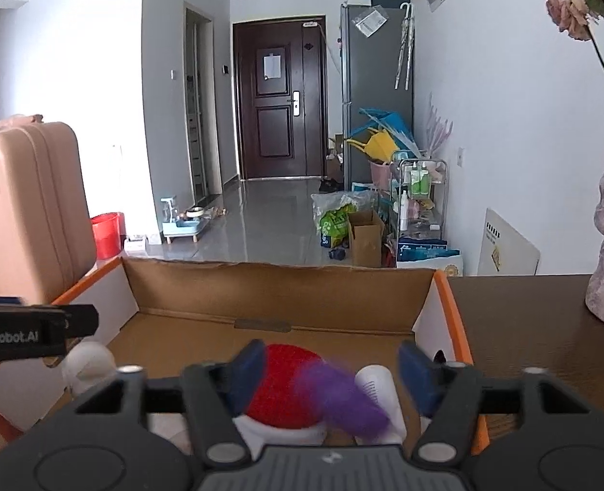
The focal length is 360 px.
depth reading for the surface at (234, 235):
287 cm
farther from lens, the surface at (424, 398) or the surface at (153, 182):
The surface at (153, 182)
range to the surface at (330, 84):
413 cm
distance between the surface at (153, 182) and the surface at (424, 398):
280 cm
